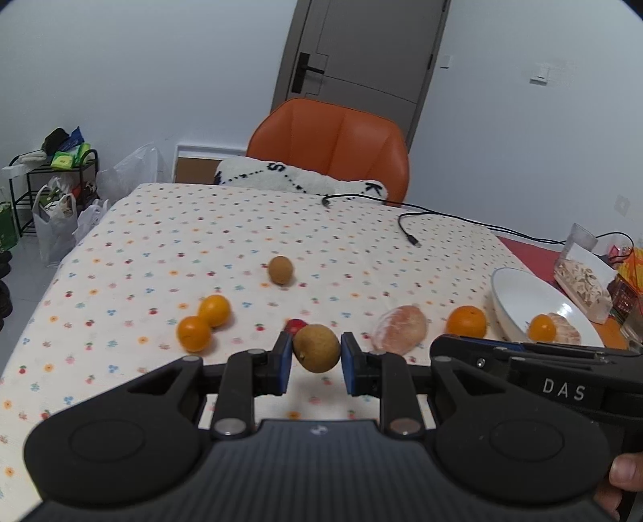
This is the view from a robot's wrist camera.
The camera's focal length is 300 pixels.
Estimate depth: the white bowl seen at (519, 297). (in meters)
It's roughly 0.347 meters from the lens.
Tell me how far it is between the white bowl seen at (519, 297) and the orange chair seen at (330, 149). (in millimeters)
roughly 703 millimeters
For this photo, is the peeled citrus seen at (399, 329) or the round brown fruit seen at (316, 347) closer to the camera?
Looks like the round brown fruit.
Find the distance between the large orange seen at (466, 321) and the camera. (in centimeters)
About 24.8 centimeters.
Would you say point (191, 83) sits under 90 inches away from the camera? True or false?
True.
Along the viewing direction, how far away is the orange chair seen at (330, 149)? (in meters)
Roughly 0.866 meters from the viewpoint.
